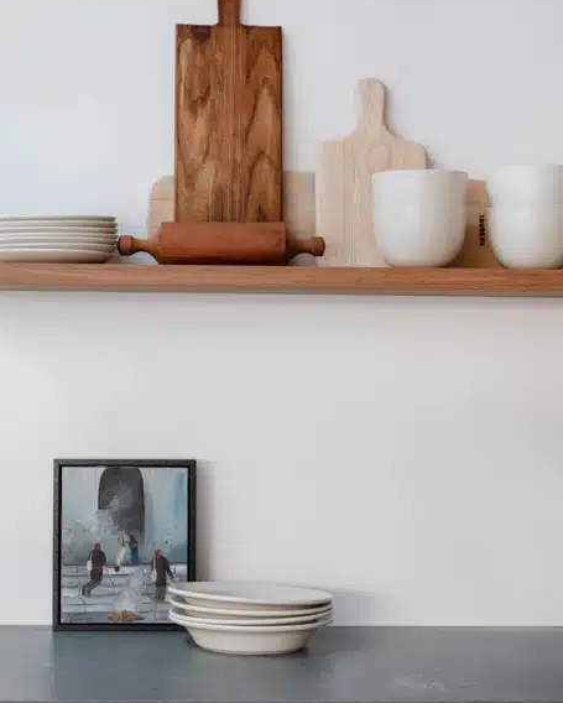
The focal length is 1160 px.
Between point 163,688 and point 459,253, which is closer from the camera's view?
point 163,688

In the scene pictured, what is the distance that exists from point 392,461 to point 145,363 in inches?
19.6

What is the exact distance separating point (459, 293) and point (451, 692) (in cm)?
78

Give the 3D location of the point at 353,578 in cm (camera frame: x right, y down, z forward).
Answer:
(13, 42, 217)

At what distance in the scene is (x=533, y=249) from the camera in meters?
2.05

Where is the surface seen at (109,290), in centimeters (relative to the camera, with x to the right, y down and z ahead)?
(-31, -11, 209)

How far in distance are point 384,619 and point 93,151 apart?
1027 mm

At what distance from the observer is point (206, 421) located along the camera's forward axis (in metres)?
2.16

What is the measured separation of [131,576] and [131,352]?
412mm

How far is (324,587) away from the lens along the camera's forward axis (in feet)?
7.08

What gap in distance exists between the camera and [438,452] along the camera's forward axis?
2.19 meters

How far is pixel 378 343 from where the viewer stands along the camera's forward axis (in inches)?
86.1

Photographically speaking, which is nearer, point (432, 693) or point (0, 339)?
point (432, 693)

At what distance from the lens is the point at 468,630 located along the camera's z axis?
214 centimetres

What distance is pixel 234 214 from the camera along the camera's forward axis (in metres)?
2.15

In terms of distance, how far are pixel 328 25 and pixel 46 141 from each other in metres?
0.57

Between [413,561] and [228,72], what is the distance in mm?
974

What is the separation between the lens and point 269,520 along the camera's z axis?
7.08ft

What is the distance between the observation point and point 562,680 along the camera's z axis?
1750 mm

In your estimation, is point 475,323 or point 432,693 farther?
point 475,323

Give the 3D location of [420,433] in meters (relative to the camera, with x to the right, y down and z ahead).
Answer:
(0.26, 0.15, 2.19)
